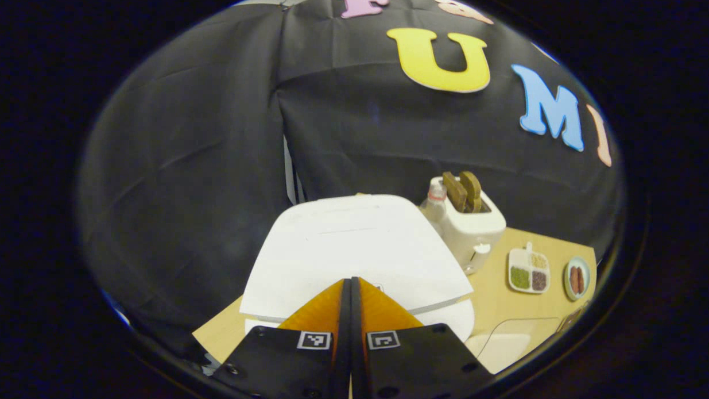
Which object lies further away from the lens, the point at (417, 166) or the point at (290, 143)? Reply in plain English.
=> The point at (290, 143) sits farther back.
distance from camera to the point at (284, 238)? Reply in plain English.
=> Somewhere near 21.9 cm.
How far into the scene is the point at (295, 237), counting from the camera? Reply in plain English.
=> Around 22.3 cm.
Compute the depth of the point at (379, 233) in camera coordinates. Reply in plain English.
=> It's about 22.3 cm away.
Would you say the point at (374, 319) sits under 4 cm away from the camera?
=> No
